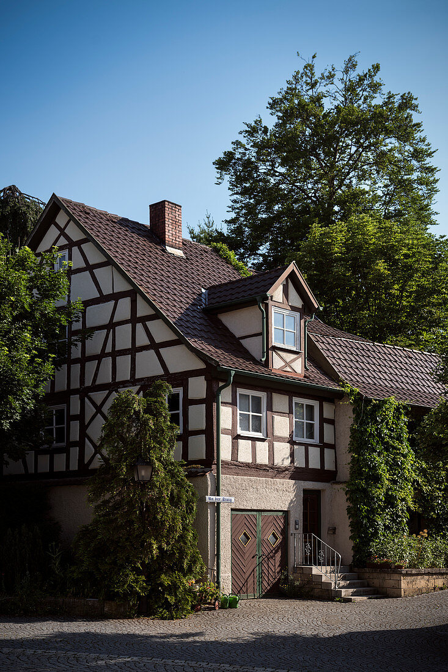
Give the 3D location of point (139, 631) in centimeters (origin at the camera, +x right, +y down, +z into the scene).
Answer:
(-142, 497, 1335)

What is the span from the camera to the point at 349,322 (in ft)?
115

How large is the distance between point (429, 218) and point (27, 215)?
21406 mm

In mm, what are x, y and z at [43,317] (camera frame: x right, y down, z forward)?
(-4490, -449, 19781)

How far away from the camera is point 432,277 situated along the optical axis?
34344mm

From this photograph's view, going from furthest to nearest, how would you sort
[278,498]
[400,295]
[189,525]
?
1. [400,295]
2. [278,498]
3. [189,525]

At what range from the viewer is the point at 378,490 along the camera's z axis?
2034 centimetres

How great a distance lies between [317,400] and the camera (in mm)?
21062

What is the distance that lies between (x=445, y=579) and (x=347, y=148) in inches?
965

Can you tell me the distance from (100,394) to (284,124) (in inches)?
914

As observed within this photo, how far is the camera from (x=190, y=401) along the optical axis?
18406 millimetres

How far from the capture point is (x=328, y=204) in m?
38.4

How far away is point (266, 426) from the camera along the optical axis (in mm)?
19391

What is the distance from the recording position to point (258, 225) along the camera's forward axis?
3978 cm

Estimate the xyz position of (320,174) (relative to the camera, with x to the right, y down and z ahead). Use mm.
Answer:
(4684, -7841, 38531)

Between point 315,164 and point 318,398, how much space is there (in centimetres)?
2034

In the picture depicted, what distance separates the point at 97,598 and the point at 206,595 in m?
2.36

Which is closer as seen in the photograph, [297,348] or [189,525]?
[189,525]

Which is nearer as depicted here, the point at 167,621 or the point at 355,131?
the point at 167,621

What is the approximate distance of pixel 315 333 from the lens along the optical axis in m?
22.9

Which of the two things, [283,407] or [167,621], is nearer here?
[167,621]

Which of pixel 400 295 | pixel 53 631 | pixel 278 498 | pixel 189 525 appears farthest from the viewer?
pixel 400 295

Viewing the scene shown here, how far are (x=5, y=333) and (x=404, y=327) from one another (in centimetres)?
2104
